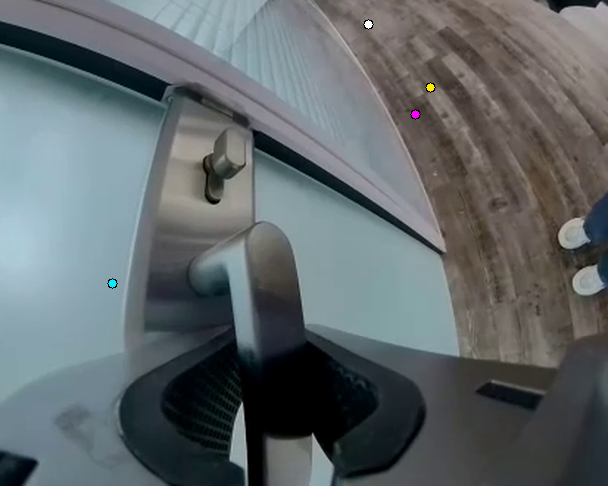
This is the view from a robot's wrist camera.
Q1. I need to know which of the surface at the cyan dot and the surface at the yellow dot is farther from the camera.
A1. surface at the yellow dot

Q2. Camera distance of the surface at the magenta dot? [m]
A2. 1.018

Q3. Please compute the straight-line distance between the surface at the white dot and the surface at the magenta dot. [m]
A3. 1.026

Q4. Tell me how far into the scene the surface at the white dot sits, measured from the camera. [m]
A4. 1.249

